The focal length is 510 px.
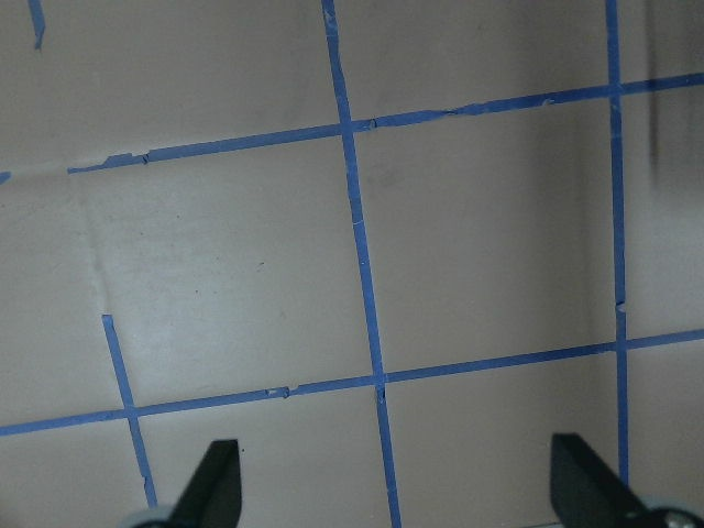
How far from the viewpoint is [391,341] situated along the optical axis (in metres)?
0.493

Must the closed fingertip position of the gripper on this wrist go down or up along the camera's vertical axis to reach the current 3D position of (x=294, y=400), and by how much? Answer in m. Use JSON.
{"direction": "down", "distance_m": 0.077}

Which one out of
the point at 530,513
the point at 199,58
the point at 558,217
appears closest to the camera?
the point at 199,58

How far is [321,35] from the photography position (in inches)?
17.06

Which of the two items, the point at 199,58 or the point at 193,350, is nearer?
the point at 199,58

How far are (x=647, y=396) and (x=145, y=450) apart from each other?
19.93 inches

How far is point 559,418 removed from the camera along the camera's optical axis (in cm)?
51.5

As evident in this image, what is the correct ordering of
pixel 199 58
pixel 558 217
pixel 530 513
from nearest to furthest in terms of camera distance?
pixel 199 58 → pixel 558 217 → pixel 530 513

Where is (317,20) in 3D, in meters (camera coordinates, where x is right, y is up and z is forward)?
(-0.031, 0.205, 0.431)

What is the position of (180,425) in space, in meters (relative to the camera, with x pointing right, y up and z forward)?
(-0.172, -0.160, 0.508)

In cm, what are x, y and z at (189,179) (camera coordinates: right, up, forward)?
(-14.7, 7.5, 45.7)

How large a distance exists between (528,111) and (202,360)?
37.8 centimetres

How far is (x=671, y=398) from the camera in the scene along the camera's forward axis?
1.682ft

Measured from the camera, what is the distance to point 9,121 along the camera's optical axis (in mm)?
443

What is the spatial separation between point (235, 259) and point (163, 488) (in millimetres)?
255

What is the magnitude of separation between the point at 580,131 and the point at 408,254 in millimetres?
187

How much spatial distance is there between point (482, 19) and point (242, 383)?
15.58 inches

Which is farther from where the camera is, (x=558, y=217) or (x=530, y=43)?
(x=558, y=217)

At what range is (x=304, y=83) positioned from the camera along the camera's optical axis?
0.441 metres

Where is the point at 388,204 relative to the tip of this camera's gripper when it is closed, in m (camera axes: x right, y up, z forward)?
(0.020, 0.112, 0.305)

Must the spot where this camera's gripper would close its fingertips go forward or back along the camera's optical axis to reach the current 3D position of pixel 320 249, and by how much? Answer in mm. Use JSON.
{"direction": "forward", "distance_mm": 312}

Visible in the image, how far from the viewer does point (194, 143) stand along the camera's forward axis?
0.450m

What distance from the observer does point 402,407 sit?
509 millimetres

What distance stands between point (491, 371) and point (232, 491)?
15.88 inches

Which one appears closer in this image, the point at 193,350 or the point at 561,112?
the point at 561,112

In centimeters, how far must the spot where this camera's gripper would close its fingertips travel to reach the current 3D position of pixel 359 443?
37.7

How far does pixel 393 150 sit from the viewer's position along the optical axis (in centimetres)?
45.5
